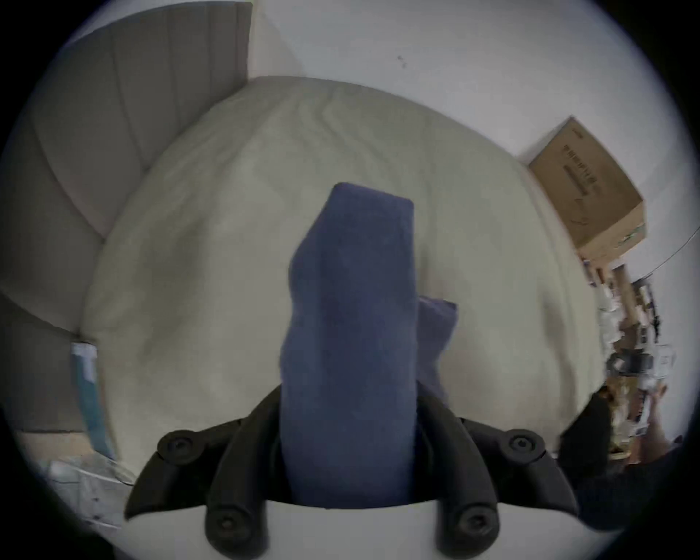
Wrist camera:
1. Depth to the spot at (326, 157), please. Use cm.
Close to 32.1 centimeters.
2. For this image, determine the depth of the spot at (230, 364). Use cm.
It's roughly 17.4 centimeters from the lens.
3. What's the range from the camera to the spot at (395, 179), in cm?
Maybe 33.7 centimeters.
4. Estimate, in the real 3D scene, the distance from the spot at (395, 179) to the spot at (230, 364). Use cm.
Estimated: 37.0 centimeters.
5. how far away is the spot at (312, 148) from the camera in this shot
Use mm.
That's 325 millimeters.
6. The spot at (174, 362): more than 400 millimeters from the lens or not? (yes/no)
No
